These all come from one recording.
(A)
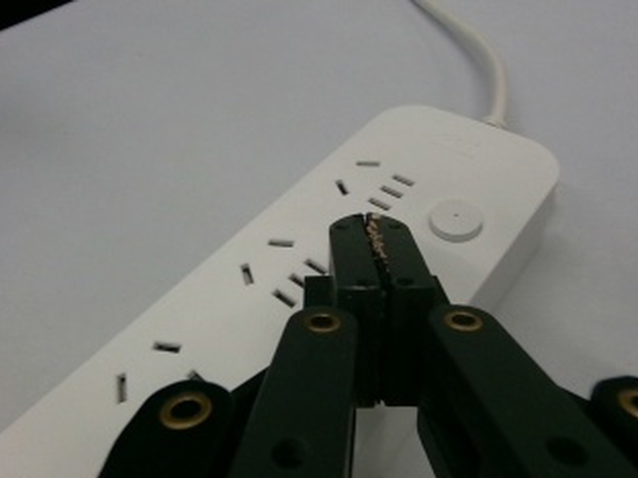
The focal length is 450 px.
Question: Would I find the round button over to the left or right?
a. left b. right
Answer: b

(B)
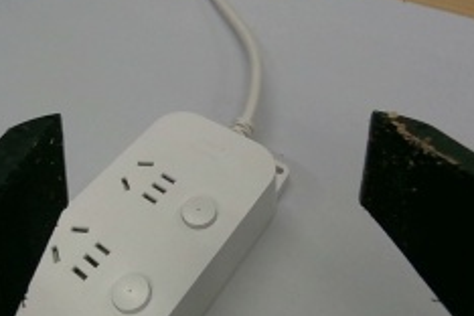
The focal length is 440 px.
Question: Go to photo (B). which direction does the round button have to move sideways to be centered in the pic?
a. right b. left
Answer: a

